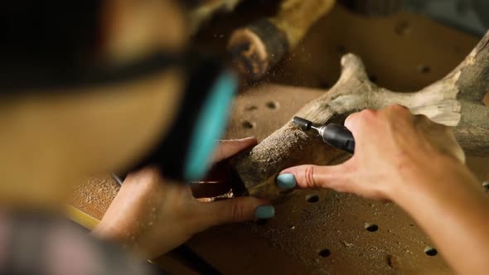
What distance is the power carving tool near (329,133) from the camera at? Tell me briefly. The camera sees the power carving tool near (329,133) at a depth of 0.707 m.
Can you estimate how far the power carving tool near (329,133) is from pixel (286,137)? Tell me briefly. The distance of pixel (286,137) from the power carving tool near (329,133) is about 0.061 m.
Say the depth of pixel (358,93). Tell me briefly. Measured from the camera, pixel (358,93) is 0.828 m away.
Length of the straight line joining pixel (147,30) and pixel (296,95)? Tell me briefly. The direct distance between pixel (147,30) and pixel (296,95) works out to 0.486 m.
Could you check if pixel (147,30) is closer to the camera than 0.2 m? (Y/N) N
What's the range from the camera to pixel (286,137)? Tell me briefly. Pixel (286,137) lies at roughly 0.756 m from the camera.
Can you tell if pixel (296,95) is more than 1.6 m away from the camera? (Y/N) N
